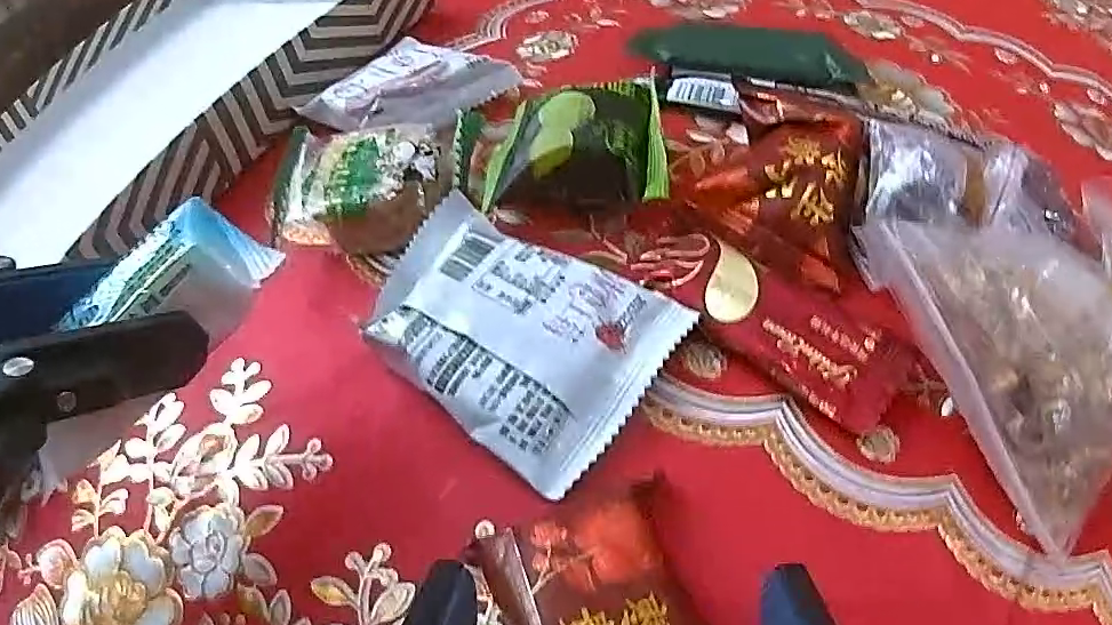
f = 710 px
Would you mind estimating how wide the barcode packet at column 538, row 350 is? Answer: Roughly 5.4 centimetres
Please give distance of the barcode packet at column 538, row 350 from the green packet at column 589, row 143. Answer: Roughly 6.8 centimetres
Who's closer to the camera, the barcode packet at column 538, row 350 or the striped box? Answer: The barcode packet
